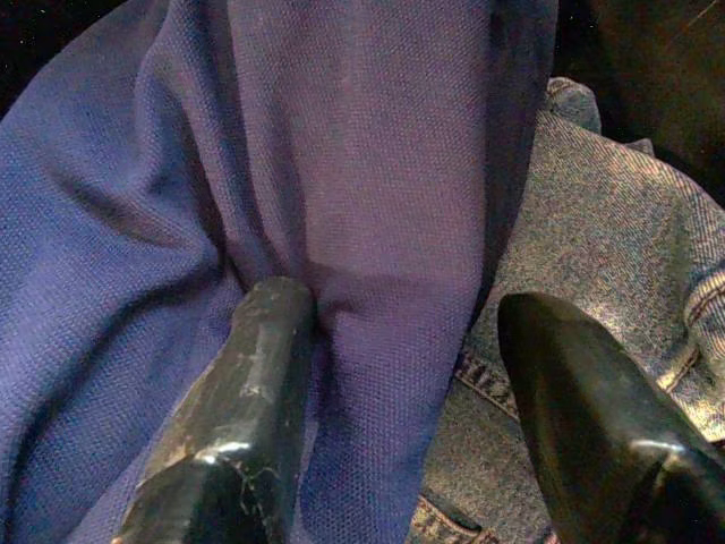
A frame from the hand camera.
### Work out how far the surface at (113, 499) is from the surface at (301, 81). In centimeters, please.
About 8.5 cm, straight-line.

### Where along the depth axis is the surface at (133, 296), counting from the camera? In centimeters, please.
Somewhere near 9.0 cm.

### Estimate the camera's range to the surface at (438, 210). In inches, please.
It's about 3.5 in away.

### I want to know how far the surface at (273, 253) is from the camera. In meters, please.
Somewhere near 0.106 m.

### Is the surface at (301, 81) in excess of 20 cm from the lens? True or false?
false

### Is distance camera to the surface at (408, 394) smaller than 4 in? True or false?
true

